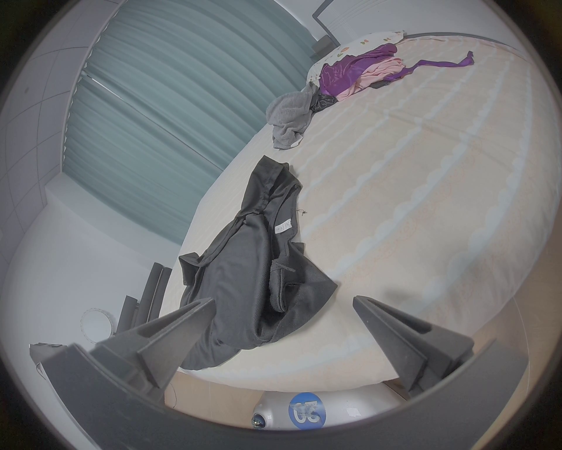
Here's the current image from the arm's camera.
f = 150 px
- Could you estimate how far the point at (170, 134) is from the camera? Report lengths in centimetres. No need to be exact. Say it as you would aloud.
- one hundred twenty-three centimetres
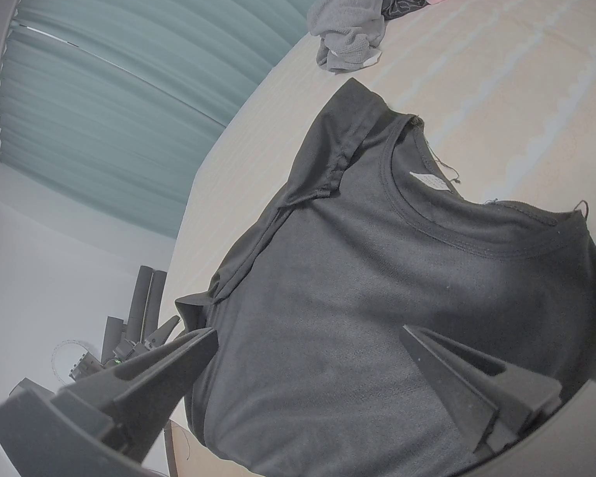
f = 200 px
- Could you estimate how far the point at (281, 407) is from the camera? Report lengths in centimetres. No need to be exact. Say it as you would aloud.
- seventeen centimetres
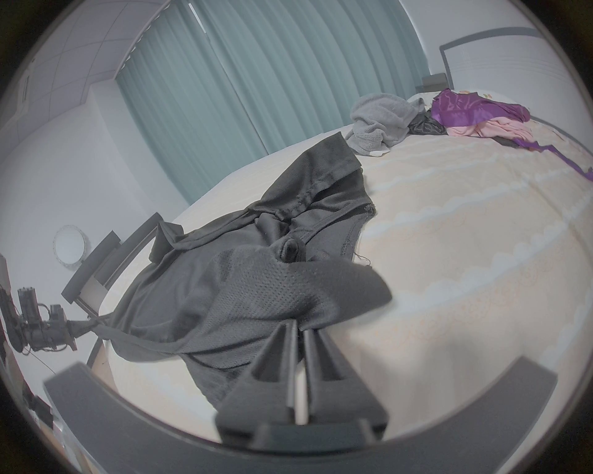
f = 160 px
- Could you estimate how far the point at (283, 122) is from the camera? Report lengths in centimetres. No need to be exact. Say it as you would aloud.
- one hundred twenty-seven centimetres
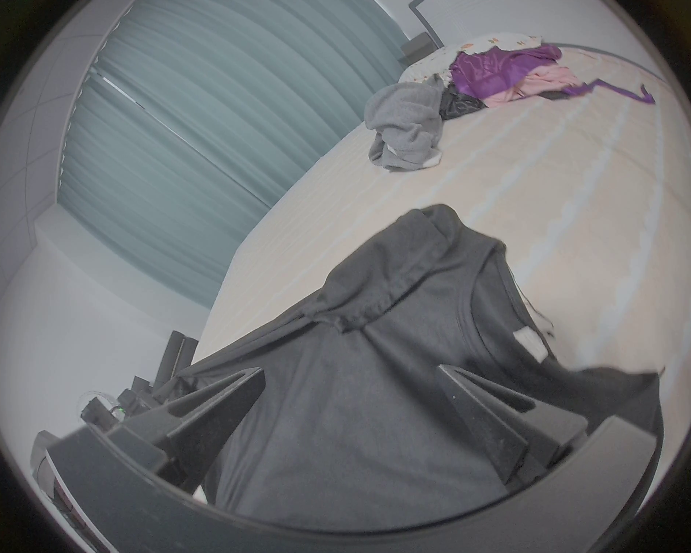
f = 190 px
- Could you estimate how far the point at (478, 137) is from the camera? Report lengths in centimetres. No need to be exact. Say it as you would aloud.
- twenty-two centimetres
